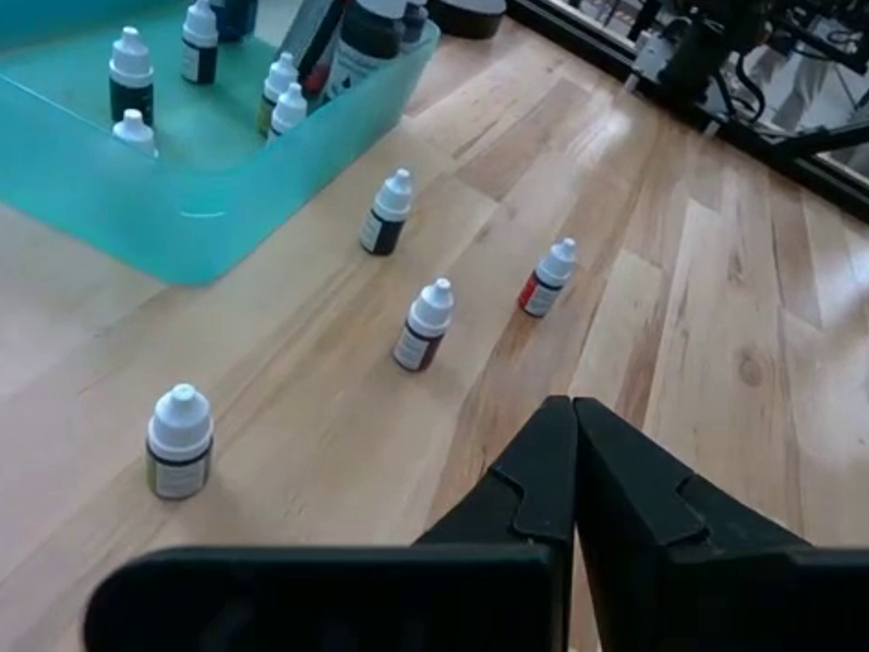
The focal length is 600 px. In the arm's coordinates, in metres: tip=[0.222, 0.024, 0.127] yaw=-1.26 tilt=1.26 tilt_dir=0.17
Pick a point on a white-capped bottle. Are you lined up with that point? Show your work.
White-capped bottle: at (554, 270)
Going straight down, the gripper lands: below the picture
Offset right in the picture ≈ 0.045 m
Offset up in the picture ≈ 0.199 m
Picture right, in the arm's axes = (cos(yaw), sin(yaw)) = (cos(-1.26), sin(-1.26)) = (0.306, -0.952)
Picture up, in the arm's axes = (-sin(yaw), cos(yaw)) = (0.952, 0.306)
Move = offset right * picture right + offset up * picture up = 0.045 * (0.306, -0.952) + 0.199 * (0.952, 0.306) = (0.203, 0.018) m
Goal = tip + move = (0.222, 0.024) + (0.203, 0.018) = (0.425, 0.042) m
Length of the move = sqrt(0.203^2 + 0.018^2) = 0.204 m
Lined up (within 0.02 m)? 0.204 >= 0.02, so no
